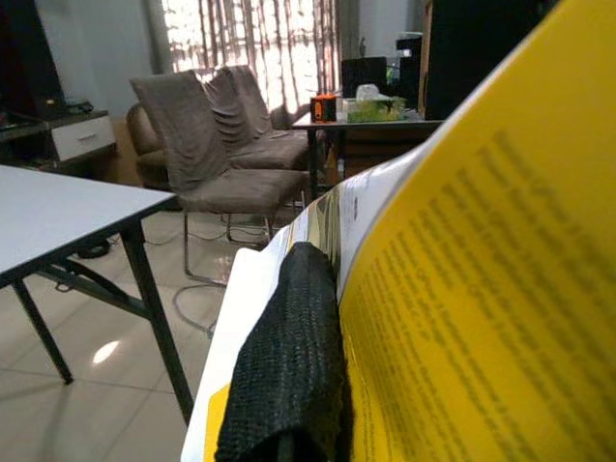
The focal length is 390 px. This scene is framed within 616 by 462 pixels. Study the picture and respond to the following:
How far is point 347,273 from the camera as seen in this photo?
0.254 feet

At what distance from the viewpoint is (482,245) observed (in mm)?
56

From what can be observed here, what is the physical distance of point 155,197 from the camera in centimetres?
73.1

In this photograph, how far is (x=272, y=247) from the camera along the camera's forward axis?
0.495 feet

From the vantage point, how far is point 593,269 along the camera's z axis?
0.050m

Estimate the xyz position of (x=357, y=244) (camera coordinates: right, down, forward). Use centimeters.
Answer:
(0.9, 0.2, 7.6)

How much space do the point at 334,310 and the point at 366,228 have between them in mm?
17

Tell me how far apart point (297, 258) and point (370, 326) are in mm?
29

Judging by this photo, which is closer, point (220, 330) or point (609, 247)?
point (609, 247)

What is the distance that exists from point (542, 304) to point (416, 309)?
1.7 cm

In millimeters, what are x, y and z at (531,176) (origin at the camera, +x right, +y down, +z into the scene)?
(30, -7, 52)

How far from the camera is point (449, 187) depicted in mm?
59

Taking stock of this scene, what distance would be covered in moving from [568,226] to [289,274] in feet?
0.166

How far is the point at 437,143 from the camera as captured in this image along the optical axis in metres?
0.061

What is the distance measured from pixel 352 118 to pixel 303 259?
3.874 ft

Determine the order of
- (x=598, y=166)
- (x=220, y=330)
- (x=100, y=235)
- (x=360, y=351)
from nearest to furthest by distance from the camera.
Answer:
(x=598, y=166) < (x=360, y=351) < (x=220, y=330) < (x=100, y=235)

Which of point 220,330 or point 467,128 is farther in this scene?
point 220,330

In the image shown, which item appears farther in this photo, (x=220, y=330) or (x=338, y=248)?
(x=220, y=330)

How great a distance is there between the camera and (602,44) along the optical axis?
0.048 m

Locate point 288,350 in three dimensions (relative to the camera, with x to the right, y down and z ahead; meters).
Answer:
(-0.003, 0.019, 0.062)

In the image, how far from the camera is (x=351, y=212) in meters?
0.086

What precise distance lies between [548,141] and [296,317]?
46 mm

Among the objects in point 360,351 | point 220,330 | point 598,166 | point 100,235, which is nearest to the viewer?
point 598,166
